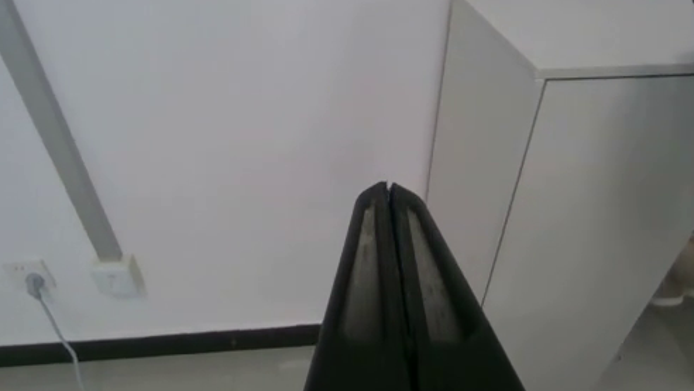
distant one of the surface at [591, 350], the floor at [184, 381]: The floor at [184, 381].
the door panel at [635, 201] camera distance: 44.4 cm.
camera-to-wall socket at [31, 277] distance: 78.9 cm.
closer to camera (the surface at [459, 6] vs the surface at [219, 167]): The surface at [459, 6].
